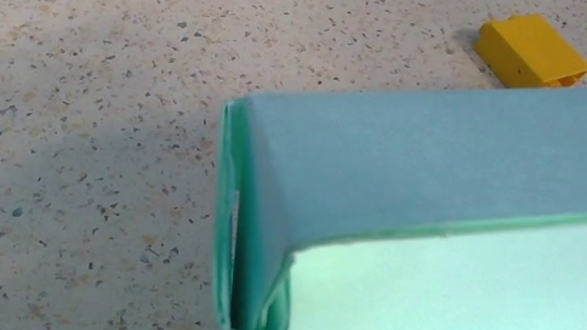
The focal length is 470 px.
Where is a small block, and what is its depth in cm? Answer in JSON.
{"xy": [534, 52], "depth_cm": 21.4}
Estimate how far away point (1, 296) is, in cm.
14.2
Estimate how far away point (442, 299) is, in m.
0.10
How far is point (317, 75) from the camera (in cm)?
20.8
